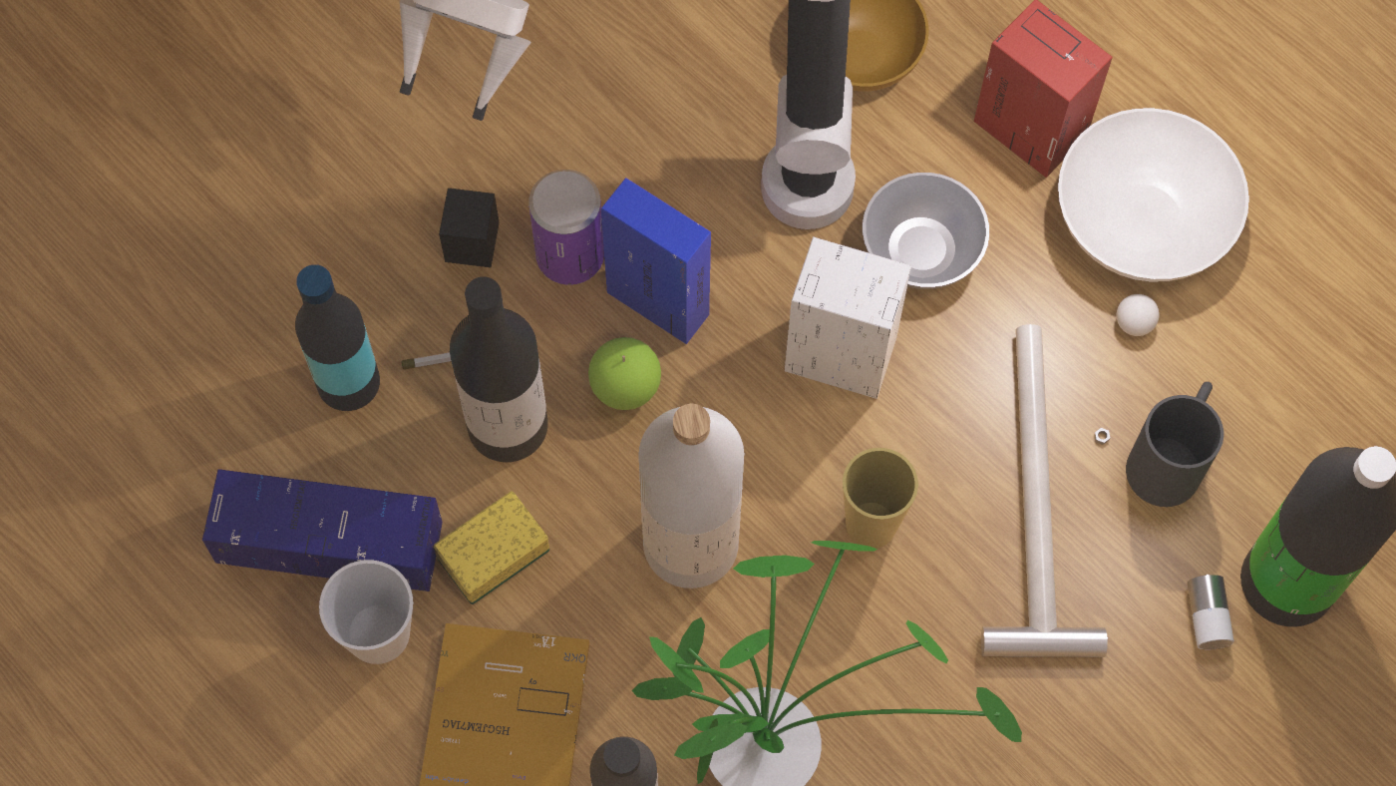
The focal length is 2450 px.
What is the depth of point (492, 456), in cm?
227.8
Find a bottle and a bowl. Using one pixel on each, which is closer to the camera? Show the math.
Bottle: at (691, 495), depth ≈ 201.9 cm
Bowl: at (1153, 195), depth ≈ 238.8 cm
Comparison: 201.9 < 238.8
Closer to the camera: bottle
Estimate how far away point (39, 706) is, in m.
2.198
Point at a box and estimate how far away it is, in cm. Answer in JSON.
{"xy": [1041, 87], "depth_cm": 227.1}
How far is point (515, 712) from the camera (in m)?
2.186
